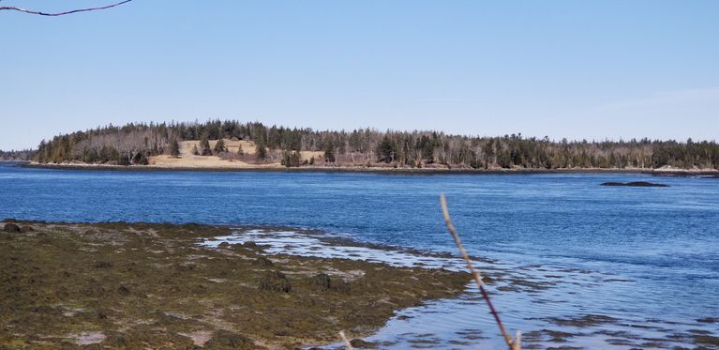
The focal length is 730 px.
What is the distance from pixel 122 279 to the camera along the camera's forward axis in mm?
23312

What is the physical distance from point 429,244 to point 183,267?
1783 cm

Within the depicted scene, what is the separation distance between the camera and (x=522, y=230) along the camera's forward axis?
1991 inches

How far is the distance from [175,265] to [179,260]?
1.58 meters

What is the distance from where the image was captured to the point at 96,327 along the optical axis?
17094 mm

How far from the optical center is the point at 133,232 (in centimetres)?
3853

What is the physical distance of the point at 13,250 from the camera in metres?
27.7

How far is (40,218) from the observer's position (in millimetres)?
54188

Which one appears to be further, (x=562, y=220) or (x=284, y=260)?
(x=562, y=220)

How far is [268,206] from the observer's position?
7056cm

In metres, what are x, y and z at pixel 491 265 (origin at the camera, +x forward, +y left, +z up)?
(32.22, -5.80, -3.95)

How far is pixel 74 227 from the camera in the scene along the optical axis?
3872cm

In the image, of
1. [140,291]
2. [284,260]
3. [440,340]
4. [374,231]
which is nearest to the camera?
[440,340]

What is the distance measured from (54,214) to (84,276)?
38.2 metres

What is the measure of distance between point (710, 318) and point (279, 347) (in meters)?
12.8

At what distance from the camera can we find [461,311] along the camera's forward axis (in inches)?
846

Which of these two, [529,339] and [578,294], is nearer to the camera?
[529,339]

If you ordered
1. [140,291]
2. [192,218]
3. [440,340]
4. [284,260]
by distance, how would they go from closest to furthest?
[440,340]
[140,291]
[284,260]
[192,218]

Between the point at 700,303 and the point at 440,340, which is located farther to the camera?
the point at 700,303

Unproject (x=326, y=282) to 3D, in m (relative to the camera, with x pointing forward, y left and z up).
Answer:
(24.02, 1.07, -3.53)

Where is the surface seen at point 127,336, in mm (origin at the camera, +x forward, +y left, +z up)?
(16266, 5129, -3572)

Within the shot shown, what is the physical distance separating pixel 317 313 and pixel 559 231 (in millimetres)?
34101

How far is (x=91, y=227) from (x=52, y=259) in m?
13.3
